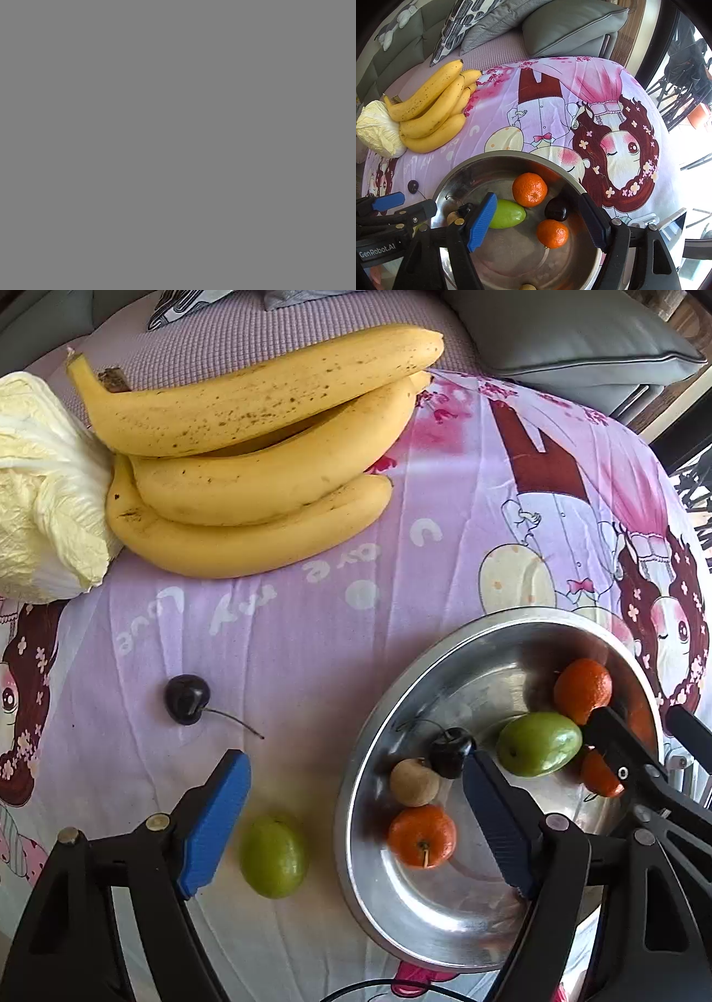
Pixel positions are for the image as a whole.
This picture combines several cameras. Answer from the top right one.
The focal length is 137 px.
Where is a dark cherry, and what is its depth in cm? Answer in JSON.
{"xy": [556, 210], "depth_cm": 14.6}
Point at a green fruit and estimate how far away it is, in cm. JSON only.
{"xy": [510, 214], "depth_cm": 14.0}
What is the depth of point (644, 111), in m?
0.195
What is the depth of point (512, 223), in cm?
13.9
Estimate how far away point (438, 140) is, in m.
0.202
